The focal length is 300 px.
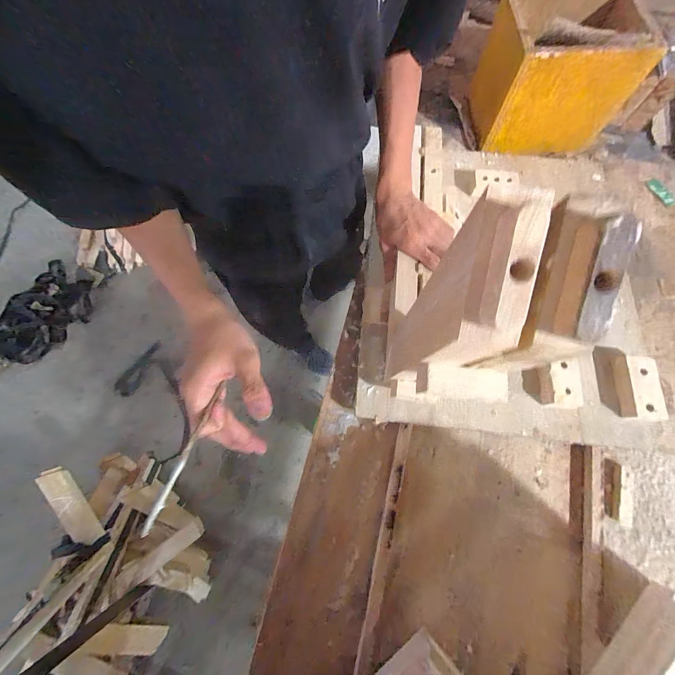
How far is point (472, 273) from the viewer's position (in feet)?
0.45

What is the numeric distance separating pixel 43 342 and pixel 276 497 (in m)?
1.21

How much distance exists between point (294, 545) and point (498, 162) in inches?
28.43

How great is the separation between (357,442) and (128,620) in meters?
1.05

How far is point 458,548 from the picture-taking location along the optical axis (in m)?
0.38

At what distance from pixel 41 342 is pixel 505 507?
177.4 centimetres

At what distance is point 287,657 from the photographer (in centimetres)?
33.7

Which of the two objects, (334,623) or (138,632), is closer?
(334,623)

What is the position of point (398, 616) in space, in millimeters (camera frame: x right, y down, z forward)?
(72, 331, 352)

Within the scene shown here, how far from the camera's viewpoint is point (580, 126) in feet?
1.78

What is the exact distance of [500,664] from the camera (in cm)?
34.9

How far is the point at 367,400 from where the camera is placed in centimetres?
41.1

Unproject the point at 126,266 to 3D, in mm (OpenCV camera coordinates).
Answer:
(-966, -325, 1360)

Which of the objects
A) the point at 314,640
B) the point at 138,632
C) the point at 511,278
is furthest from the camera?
the point at 138,632

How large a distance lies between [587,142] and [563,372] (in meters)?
0.49

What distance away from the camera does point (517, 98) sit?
0.50m

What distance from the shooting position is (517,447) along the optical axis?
0.42m

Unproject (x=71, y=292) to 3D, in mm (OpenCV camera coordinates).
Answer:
(-1233, -207, 1373)

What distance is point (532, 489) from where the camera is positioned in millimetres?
408

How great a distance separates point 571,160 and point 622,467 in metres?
0.56

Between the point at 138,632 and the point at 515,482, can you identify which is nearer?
the point at 515,482

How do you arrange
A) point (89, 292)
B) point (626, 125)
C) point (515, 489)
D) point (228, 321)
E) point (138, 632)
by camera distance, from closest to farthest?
1. point (228, 321)
2. point (515, 489)
3. point (626, 125)
4. point (138, 632)
5. point (89, 292)

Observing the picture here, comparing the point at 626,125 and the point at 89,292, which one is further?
the point at 89,292
